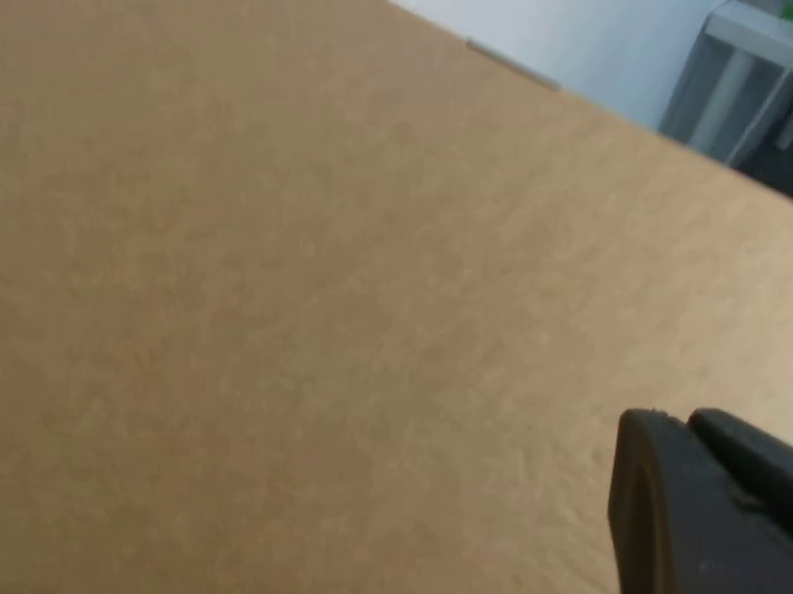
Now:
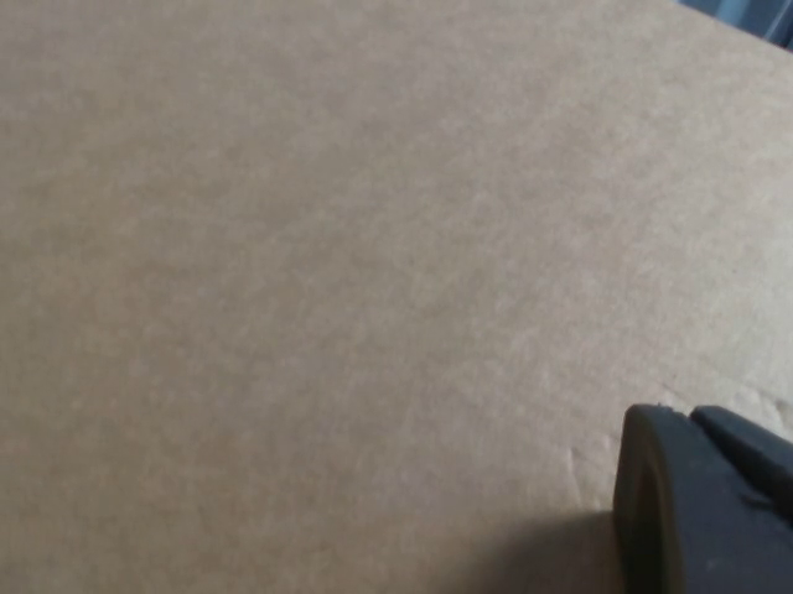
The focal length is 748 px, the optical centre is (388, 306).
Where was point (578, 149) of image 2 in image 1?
[543, 238]
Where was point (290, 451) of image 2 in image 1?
[325, 443]
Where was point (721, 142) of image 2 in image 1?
[655, 237]
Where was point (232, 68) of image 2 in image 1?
[285, 169]
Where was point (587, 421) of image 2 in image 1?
[536, 434]
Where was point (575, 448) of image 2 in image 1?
[525, 452]
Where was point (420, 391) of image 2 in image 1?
[417, 408]
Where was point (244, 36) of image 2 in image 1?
[294, 144]
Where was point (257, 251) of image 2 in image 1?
[302, 305]
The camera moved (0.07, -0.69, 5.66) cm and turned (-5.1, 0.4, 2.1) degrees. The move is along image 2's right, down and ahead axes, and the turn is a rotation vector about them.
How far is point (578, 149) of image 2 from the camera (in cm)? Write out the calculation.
Match in image 1: (543, 238)
Lens distortion: small
Corrected for the turn = (543, 238) rotated by (5.1, -0.4, -2.1) degrees = (536, 165)
Disparity in x = 536 - 578 = -42 px
Pixels from centre = 536 - 388 = 148 px
Depth = (focal length * move right - pixels from centre * move ahead) / disparity = (748 * 0.07 - 148 * 5.66) / (-42) = (52.36 - 837.68) / (-42) = -785.32 / (-42) = 18.7 cm
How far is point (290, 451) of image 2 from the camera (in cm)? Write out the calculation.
Match in image 1: (325, 443)
Lens distortion: small
Corrected for the turn = (325, 443) rotated by (5.1, -0.4, -2.1) degrees = (324, 377)
Disparity in y = 377 - 451 = -74 px
Pixels from centre = 377 - 306 = 71 px
Depth = (focal length * move down - pixels from centre * move ahead) / disparity = (748 * (-0.69) - 71 * 5.66) / (-74) = (-516.12 - 401.86) / (-74) = -917.98 / (-74) = 12.4 cm
